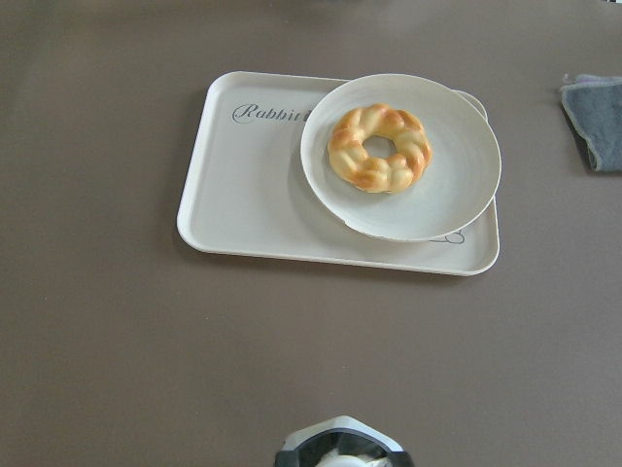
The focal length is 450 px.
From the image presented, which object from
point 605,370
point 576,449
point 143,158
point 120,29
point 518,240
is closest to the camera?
point 576,449

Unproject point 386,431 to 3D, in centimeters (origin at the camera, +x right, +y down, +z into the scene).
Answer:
(6.0, 15.7, 36.3)

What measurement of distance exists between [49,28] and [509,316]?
2.017ft

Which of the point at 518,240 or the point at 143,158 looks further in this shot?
the point at 143,158

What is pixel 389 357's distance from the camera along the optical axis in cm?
38.9

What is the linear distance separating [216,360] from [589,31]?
1.949 ft

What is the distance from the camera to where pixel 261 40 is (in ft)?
1.801

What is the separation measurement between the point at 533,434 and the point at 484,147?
269 millimetres

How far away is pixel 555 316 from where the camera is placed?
1.336 ft

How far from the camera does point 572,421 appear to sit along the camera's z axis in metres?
0.369

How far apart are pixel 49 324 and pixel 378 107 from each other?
1.224 ft

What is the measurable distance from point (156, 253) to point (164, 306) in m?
0.054

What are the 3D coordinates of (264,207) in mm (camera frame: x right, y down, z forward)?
(-46, -28, 448)

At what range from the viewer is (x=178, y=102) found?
0.504m

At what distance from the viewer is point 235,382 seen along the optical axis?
37.7 cm

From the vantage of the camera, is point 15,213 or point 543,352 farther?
point 15,213

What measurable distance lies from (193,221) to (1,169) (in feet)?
0.695

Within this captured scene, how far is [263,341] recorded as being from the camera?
39.2 cm

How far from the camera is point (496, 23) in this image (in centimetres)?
57.0

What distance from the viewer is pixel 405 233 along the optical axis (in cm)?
42.9

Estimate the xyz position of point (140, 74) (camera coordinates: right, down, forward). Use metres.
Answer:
(-0.197, -0.187, 0.522)

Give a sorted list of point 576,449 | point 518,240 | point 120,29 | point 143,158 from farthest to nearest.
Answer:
point 120,29
point 143,158
point 518,240
point 576,449

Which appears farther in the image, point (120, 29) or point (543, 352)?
point (120, 29)
